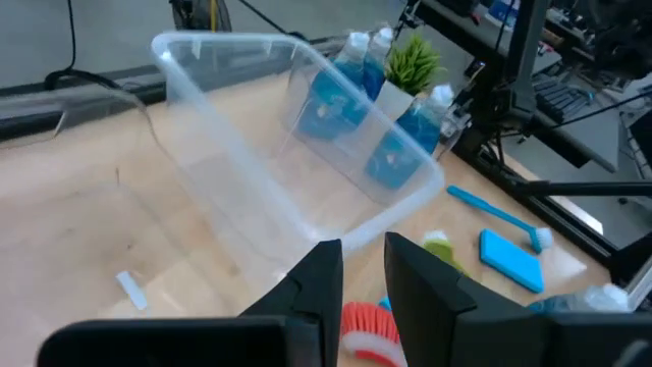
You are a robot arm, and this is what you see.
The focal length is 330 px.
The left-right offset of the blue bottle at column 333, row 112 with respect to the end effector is 0.5 centimetres to the left.
